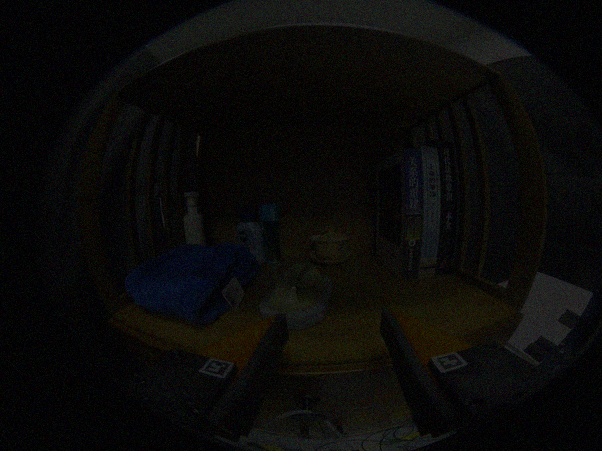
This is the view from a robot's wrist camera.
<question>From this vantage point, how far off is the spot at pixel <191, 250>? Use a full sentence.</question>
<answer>The spot at pixel <191, 250> is at a depth of 34.1 cm.</answer>
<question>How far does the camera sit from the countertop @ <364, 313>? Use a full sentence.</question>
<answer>In camera coordinates, the countertop @ <364, 313> has a depth of 22.6 cm.</answer>
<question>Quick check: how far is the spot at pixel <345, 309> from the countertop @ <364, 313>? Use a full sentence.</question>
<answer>The Euclidean distance from the spot at pixel <345, 309> to the countertop @ <364, 313> measures 2.7 cm.</answer>
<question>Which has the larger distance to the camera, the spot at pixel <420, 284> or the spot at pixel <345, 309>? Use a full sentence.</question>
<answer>Between the spot at pixel <420, 284> and the spot at pixel <345, 309>, the more distant from the lens is the spot at pixel <420, 284>.</answer>
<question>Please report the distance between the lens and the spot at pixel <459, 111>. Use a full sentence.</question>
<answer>The photo places the spot at pixel <459, 111> at a depth of 23.8 cm.</answer>
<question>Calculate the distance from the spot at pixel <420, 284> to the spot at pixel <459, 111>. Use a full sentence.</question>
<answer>Going straight from the spot at pixel <420, 284> to the spot at pixel <459, 111> covers 38.0 cm.</answer>
